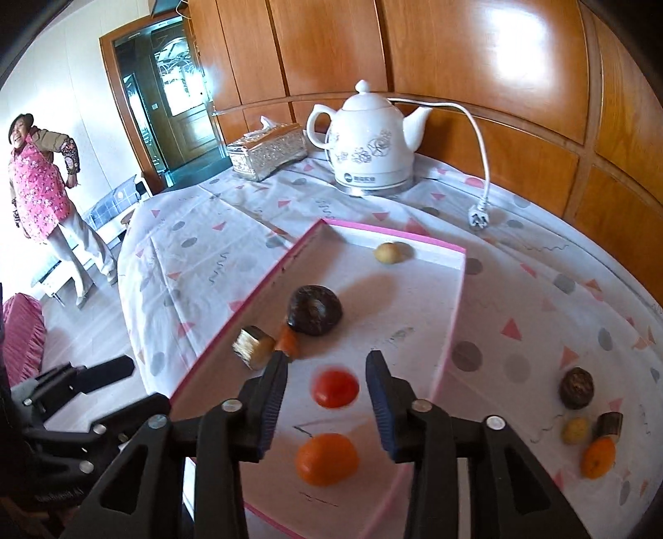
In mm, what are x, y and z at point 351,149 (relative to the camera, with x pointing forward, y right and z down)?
(358, 40, -221)

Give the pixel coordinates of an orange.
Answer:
(597, 456)

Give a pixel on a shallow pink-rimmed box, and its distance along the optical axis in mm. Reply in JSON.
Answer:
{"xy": [249, 298], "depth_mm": 247}

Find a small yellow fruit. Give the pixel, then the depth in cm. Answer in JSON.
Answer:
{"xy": [388, 252], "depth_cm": 27.2}

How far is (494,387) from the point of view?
17.5cm

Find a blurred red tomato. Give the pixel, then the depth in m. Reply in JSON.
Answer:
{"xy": [336, 389], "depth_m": 0.160}

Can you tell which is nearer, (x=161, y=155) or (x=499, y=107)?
(x=499, y=107)

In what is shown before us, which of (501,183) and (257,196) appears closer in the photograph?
(501,183)

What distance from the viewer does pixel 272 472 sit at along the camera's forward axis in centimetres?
15.6

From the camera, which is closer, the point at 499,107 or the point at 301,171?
the point at 499,107

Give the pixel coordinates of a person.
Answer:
(42,186)

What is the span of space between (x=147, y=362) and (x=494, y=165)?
59.7 cm

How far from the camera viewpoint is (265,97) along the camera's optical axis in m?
0.68

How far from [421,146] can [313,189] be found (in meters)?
0.24

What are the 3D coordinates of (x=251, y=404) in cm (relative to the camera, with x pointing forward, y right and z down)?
(7.9, -2.6, 4.0)

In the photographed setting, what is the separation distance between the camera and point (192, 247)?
1.293 feet

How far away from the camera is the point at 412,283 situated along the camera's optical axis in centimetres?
26.0

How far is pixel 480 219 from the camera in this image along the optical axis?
1.000 feet

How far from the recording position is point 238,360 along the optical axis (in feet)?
0.75

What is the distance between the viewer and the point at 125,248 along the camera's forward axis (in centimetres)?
45.4

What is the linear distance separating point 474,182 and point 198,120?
4.43 m

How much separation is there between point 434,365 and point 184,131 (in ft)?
14.91

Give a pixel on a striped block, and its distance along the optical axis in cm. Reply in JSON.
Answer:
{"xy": [253, 346], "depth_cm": 20.3}
